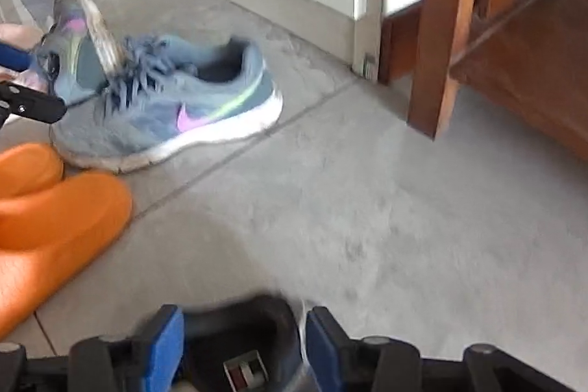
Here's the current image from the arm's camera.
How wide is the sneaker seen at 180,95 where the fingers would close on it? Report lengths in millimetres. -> Approx. 119 millimetres.
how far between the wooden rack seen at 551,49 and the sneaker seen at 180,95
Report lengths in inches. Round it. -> Approx. 15 inches.
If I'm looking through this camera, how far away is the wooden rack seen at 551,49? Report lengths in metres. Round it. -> Approx. 0.41 metres.
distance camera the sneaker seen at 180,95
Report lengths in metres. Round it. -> Approx. 0.45 metres.
